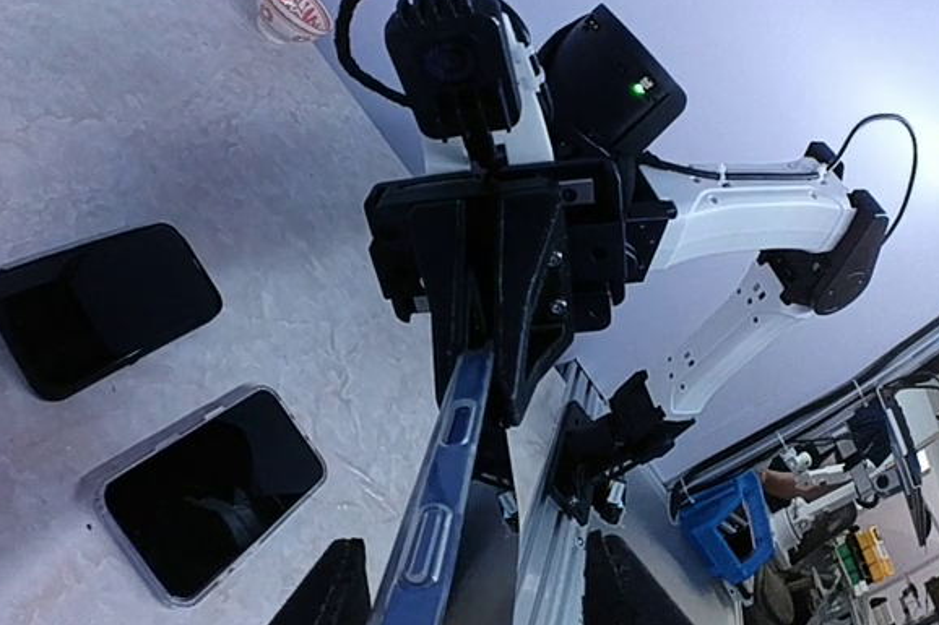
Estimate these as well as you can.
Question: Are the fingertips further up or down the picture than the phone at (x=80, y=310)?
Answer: Down

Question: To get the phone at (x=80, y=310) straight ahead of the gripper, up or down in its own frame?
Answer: Down

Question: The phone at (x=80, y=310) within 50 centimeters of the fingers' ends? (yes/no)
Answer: Yes

